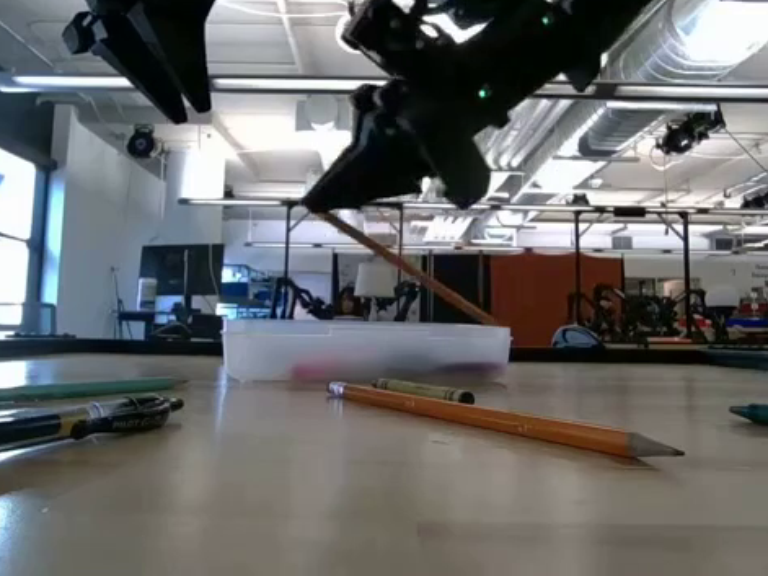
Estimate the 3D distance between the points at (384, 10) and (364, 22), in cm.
1.7
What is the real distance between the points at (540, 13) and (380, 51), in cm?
10.8
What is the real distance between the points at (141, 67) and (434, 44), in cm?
22.4
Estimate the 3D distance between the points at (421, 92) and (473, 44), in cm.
4.5
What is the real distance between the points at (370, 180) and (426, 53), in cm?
8.8
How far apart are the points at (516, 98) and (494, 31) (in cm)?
4.5
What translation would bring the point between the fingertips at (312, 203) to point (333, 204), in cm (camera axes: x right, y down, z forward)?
1.5, 0.2, -0.5
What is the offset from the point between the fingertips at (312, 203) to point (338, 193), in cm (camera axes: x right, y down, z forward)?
1.9, -0.5, -0.9
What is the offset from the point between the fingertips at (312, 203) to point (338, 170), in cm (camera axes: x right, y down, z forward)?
1.9, -2.1, -1.3
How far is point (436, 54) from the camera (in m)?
0.335
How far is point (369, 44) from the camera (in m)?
0.324
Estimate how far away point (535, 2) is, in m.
0.344
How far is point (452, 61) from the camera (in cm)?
33.7
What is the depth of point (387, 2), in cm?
31.1
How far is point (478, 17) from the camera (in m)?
0.367
